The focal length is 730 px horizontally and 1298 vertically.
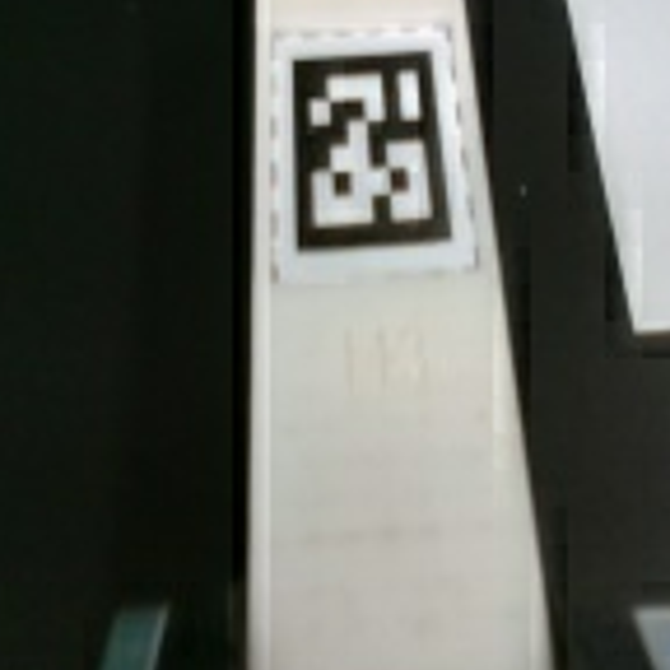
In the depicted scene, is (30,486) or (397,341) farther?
(30,486)

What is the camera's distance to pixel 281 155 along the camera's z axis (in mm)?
97

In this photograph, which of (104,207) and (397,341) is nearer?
(397,341)

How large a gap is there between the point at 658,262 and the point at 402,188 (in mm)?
59

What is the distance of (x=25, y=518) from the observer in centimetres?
11.0

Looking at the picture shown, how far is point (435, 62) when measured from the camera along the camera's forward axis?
102 millimetres

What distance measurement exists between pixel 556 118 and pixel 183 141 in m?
0.071

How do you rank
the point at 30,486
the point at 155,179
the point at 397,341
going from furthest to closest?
the point at 155,179, the point at 30,486, the point at 397,341

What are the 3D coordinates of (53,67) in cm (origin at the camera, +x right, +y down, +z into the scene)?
(-5.4, -2.9, 14.2)

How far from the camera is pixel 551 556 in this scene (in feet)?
0.361

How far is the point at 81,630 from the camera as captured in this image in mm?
105

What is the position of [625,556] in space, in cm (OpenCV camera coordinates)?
(4.4, 1.9, 11.0)

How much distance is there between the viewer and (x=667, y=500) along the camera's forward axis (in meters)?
0.113

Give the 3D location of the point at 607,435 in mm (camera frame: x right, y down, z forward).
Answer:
(44, 9, 117)

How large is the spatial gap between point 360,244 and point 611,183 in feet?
0.214

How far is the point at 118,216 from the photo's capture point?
0.130 m

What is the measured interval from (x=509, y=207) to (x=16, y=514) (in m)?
0.087

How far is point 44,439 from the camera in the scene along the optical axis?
0.115m

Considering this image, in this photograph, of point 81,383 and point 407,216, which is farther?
point 81,383

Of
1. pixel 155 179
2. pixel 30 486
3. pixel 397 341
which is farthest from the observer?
pixel 155 179

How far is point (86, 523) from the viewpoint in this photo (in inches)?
4.34

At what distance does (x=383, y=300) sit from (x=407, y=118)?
0.057ft
